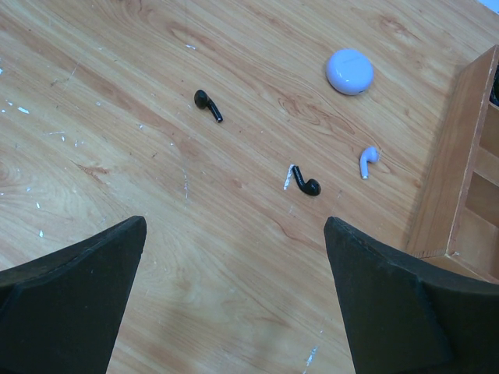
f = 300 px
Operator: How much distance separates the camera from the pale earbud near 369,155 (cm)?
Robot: 28.6
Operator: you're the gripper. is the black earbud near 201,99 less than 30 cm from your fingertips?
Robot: Yes.
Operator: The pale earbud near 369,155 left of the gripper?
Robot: No.
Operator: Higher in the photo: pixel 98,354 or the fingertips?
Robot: The fingertips.
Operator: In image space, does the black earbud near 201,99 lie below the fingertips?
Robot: No.
